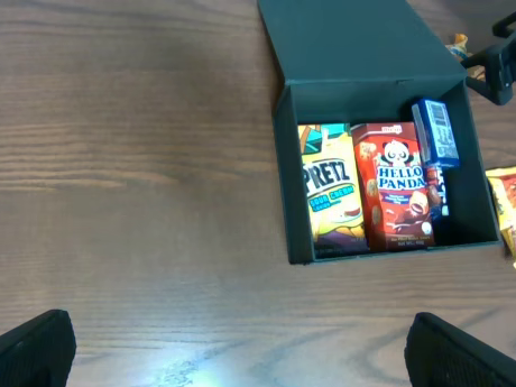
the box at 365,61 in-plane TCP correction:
Right by 13.9 cm, then up by 3.6 cm
